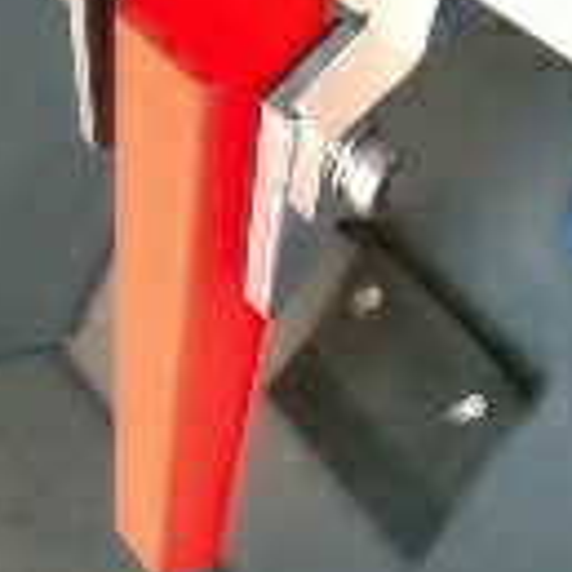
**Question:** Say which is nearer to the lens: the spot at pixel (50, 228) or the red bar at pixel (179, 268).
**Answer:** the red bar at pixel (179, 268)

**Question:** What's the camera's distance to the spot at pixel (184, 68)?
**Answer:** 11.2 centimeters

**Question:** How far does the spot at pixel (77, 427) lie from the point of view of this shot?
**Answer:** 52.8 centimeters

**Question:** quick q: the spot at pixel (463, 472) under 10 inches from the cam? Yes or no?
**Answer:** no

